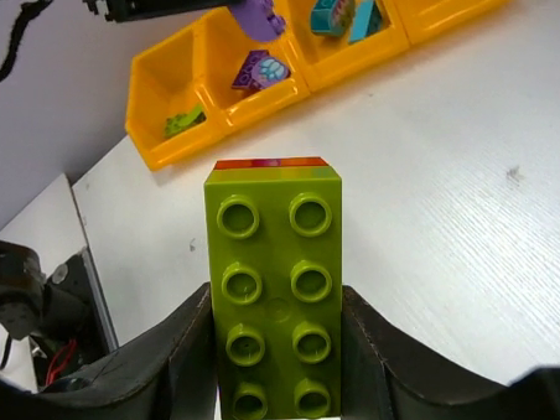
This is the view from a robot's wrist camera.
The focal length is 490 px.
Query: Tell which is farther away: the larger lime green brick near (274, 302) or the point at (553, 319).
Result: the point at (553, 319)
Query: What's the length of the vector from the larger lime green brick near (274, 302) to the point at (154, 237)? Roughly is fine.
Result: roughly 53 centimetres
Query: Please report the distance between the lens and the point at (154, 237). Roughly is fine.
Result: roughly 63 centimetres
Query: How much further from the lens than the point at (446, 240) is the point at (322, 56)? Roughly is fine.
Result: roughly 18 centimetres
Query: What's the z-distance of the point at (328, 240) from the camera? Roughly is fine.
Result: roughly 11 centimetres
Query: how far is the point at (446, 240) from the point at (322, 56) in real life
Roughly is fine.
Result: roughly 30 centimetres
